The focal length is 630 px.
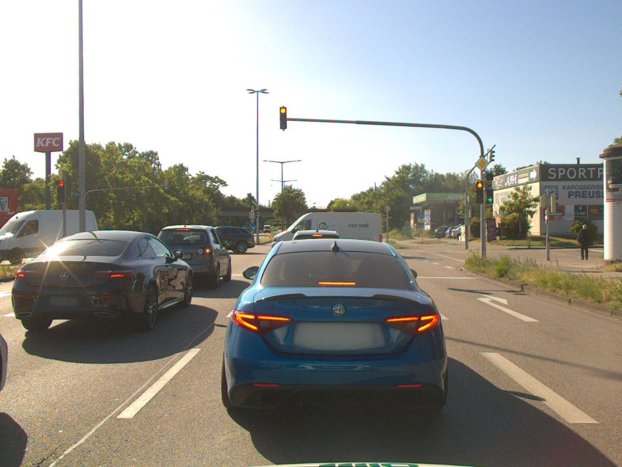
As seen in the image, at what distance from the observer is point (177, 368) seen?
22.6ft

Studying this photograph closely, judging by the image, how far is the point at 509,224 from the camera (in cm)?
5415

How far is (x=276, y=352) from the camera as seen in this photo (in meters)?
4.57

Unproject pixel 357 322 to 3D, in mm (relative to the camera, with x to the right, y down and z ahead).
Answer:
(341, 620, 4581)

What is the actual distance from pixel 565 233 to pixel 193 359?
5303 centimetres

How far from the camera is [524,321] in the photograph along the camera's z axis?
35.6ft

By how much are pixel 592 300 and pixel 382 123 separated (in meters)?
13.2

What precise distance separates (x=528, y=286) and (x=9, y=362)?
14038 mm

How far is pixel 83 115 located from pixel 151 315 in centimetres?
1859

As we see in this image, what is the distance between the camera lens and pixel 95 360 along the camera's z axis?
7.51 metres

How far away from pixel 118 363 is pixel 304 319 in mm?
3527

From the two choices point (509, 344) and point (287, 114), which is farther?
point (287, 114)

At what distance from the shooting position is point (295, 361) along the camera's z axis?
4.62 meters

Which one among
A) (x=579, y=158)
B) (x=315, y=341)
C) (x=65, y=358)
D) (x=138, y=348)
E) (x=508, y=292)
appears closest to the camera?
(x=315, y=341)

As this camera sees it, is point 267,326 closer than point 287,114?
Yes

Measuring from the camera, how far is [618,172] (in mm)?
22134

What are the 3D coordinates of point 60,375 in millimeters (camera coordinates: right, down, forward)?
(-2620, 1418, 6691)

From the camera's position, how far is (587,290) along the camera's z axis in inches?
514

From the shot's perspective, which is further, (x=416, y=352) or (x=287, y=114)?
(x=287, y=114)

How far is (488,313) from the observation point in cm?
1192

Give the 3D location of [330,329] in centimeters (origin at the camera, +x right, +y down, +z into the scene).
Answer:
(14, 67, 462)

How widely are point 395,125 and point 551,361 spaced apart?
1804 centimetres

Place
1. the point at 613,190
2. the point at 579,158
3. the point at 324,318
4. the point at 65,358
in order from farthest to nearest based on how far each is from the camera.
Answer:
the point at 579,158 > the point at 613,190 > the point at 65,358 > the point at 324,318
